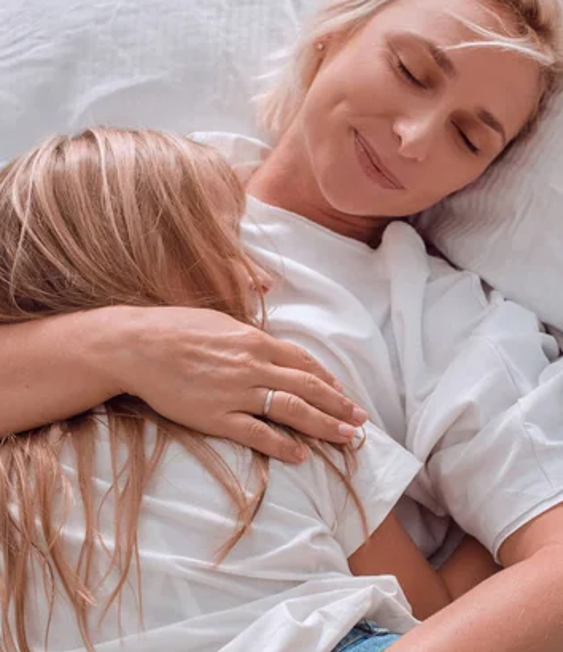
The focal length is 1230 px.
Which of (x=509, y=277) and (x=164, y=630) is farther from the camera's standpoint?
(x=509, y=277)

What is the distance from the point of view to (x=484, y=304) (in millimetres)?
1306

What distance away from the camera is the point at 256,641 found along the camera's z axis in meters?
1.06

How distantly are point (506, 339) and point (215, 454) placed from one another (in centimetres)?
33

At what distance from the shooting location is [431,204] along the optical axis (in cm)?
134

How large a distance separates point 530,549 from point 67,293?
0.50 metres

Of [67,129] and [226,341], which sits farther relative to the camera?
[67,129]

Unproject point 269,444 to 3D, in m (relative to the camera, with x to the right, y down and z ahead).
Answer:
(-0.01, 0.11, 1.11)

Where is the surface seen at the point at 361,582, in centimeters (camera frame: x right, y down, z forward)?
(7, 23, 111)

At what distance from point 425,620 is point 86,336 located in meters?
0.40

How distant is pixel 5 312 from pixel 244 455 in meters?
0.28

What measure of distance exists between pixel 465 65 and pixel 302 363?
34 cm

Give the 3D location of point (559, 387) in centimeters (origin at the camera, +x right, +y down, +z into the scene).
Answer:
(27, 6, 121)

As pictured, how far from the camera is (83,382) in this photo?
3.67ft

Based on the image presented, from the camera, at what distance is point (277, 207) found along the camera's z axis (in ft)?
4.47

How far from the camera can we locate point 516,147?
1.33 m

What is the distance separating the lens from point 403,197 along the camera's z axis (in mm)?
1287

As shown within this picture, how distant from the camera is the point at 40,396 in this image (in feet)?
3.69

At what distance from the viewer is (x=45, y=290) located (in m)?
1.18

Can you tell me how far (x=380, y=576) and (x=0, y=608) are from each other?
0.34 meters

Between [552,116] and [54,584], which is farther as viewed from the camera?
[552,116]
